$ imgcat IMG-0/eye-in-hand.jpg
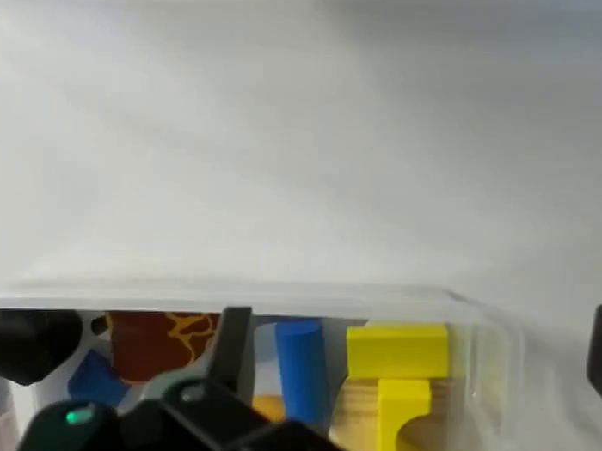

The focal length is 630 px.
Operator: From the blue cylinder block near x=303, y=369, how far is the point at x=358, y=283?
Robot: around 0.06 m
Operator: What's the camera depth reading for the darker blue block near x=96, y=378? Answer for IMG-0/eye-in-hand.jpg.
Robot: around 0.41 m
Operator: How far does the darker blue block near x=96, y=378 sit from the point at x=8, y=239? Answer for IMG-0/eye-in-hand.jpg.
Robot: around 0.11 m
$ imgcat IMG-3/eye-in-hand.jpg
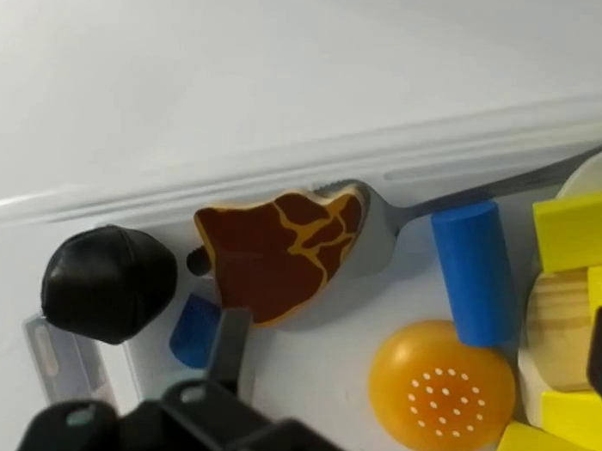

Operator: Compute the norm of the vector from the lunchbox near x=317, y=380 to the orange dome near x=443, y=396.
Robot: around 0.08 m
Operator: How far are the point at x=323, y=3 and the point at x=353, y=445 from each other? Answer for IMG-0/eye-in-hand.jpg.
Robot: around 0.27 m
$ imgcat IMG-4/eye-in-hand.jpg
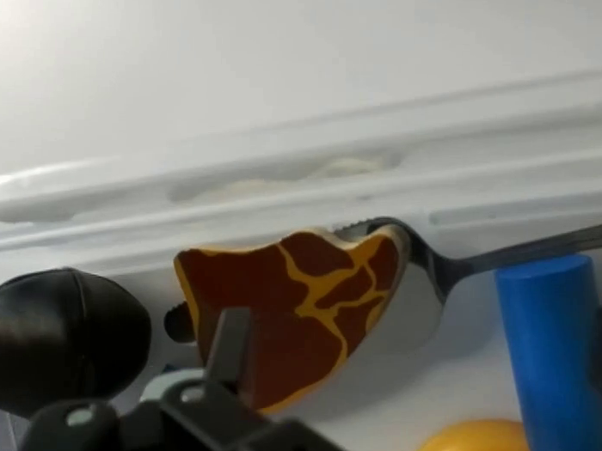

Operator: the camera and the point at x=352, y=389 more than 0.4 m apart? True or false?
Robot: false
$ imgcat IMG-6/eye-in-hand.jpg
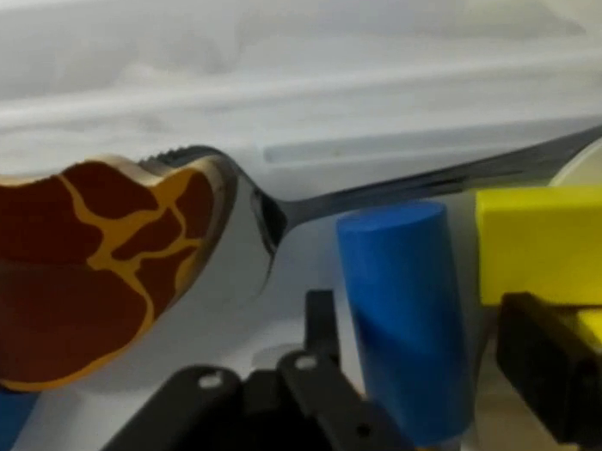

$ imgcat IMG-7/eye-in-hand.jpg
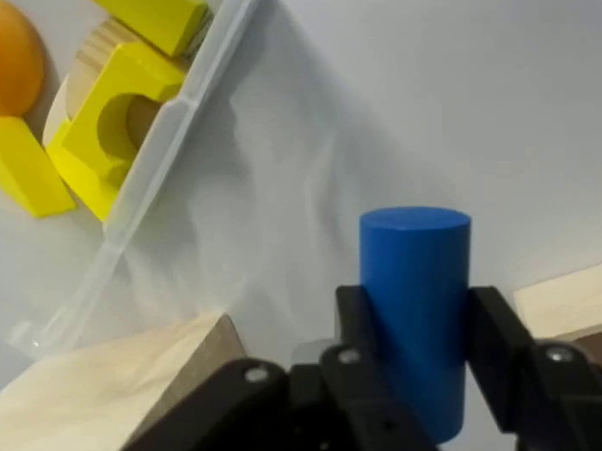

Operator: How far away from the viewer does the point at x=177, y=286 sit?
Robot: around 0.38 m
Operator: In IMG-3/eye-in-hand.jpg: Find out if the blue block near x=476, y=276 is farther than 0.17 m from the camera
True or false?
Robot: true
